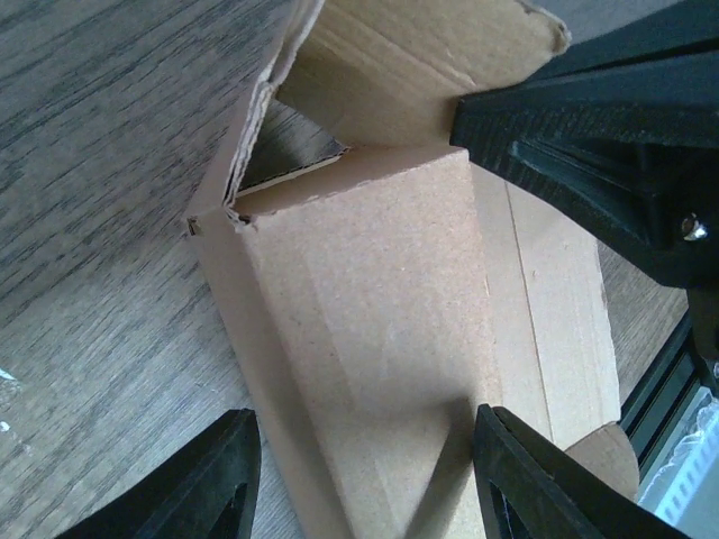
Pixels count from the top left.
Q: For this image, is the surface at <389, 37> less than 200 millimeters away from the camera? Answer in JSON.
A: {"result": true}
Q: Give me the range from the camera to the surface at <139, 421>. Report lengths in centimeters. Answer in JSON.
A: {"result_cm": 14.5}
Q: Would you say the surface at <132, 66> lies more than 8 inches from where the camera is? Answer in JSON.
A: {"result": false}
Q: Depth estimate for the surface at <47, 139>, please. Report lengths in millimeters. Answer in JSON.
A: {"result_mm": 124}
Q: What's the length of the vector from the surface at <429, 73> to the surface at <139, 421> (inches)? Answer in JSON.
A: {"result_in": 5.4}
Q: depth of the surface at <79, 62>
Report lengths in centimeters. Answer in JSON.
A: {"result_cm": 12.5}
